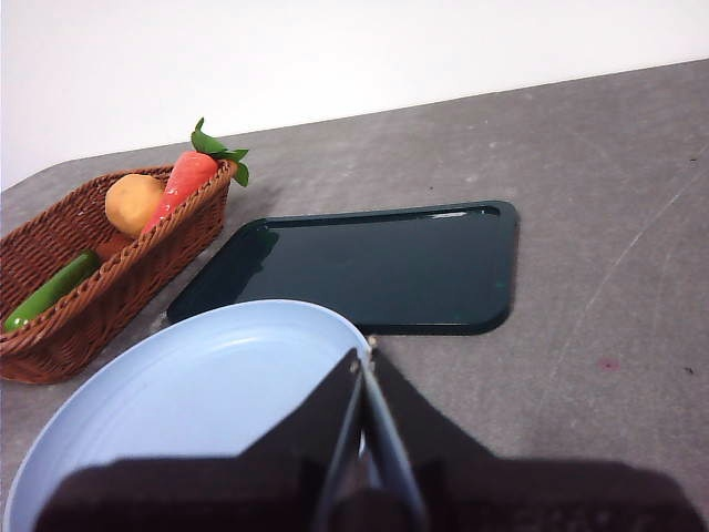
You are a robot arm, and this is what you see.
Question: Which direction and how far sideways to align the fingertips with the brown wicker basket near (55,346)?
1: right: 7.9 inches 2: left: 7.9 inches
Answer: 2

Question: My fingers vs the plate near (213,381): how far apart, left to right?
1: left: 3.7 inches 2: right: 3.7 inches
Answer: 1

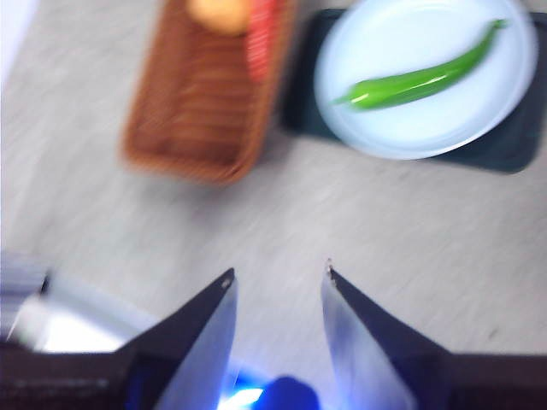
Question: Which direction and how far sideways to align the fingertips with the pepper near (394,90)?
1: left: 4.5 inches 2: right: 4.5 inches
Answer: 2

Question: My fingers vs the plate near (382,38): how far apart, left to right?
1: left: 4.5 inches 2: right: 4.5 inches
Answer: 2

